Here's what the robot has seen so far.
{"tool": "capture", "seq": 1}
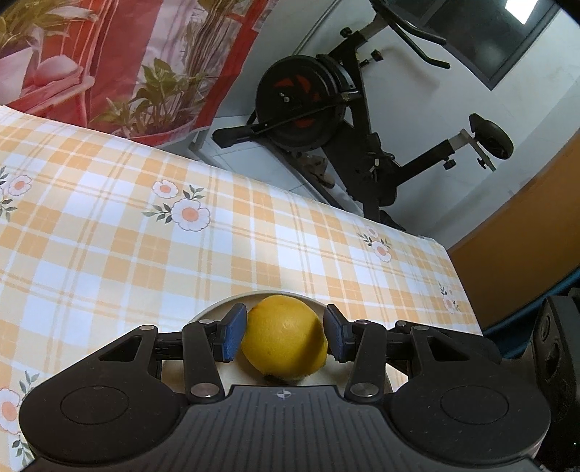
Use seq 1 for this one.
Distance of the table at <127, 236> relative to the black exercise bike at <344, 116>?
approx. 112.9 centimetres

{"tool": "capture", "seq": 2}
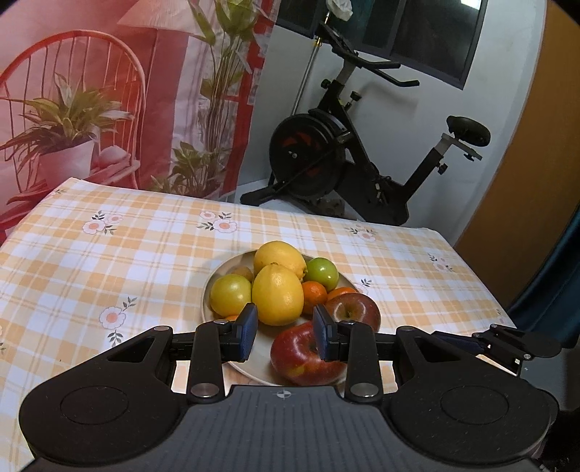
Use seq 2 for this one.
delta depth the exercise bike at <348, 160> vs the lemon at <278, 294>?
approx. 104.5 centimetres

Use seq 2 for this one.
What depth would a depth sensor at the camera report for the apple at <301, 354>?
approx. 21.0 centimetres

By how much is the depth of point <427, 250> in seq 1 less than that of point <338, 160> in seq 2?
79.7 centimetres

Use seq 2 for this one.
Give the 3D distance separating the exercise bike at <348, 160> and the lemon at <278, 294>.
approx. 119.9 centimetres

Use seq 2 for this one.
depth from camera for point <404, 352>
approx. 8.0 centimetres

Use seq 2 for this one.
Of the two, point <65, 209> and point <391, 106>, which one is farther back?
point <391, 106>

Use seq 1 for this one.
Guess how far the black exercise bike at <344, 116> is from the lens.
approx. 108.8 centimetres

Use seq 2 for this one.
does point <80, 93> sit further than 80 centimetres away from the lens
no

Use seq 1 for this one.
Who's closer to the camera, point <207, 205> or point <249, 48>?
point <207, 205>

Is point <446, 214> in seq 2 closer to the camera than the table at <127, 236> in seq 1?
no

